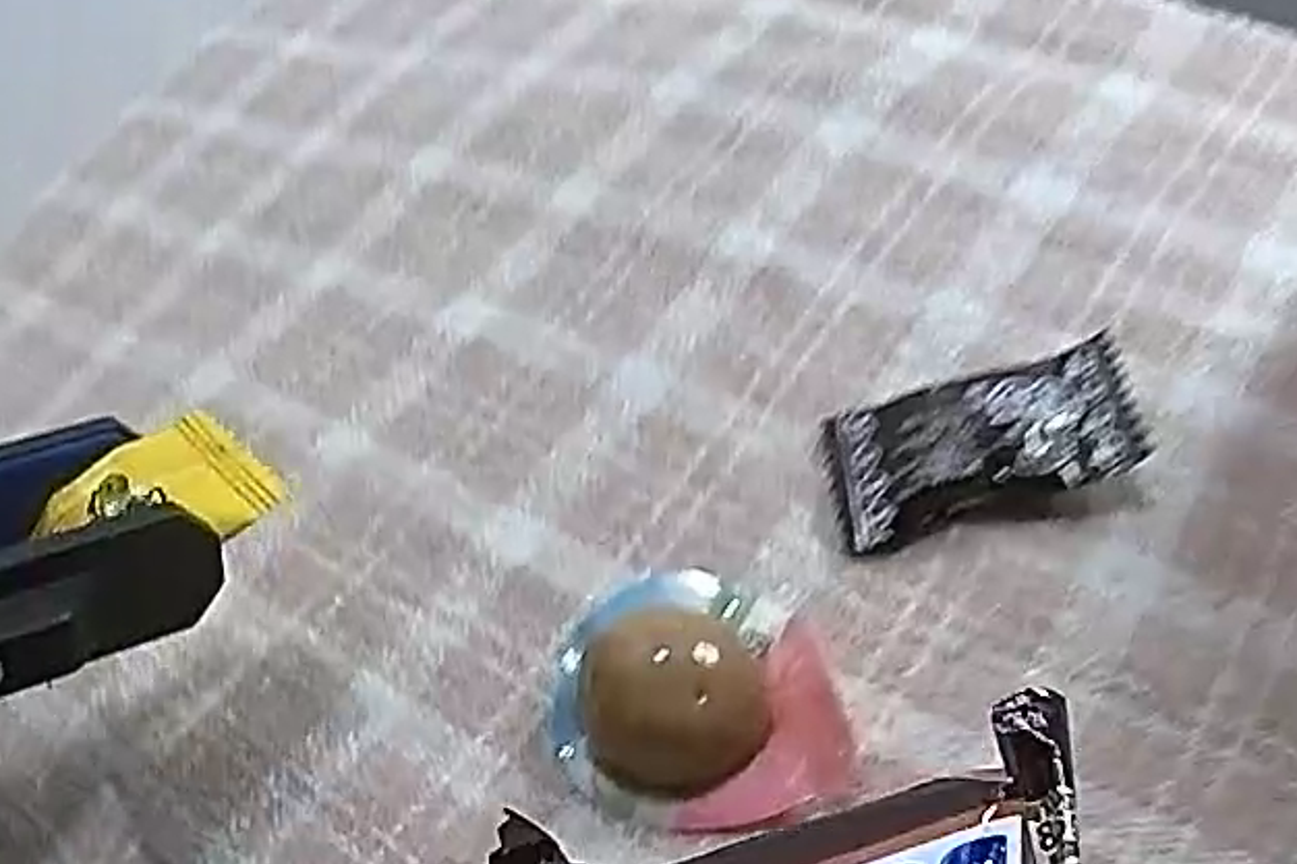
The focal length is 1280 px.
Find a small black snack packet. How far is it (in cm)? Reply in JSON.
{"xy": [937, 456], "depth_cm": 20.2}
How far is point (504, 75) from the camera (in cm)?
30.7
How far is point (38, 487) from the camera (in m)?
0.17
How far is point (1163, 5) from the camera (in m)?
0.28
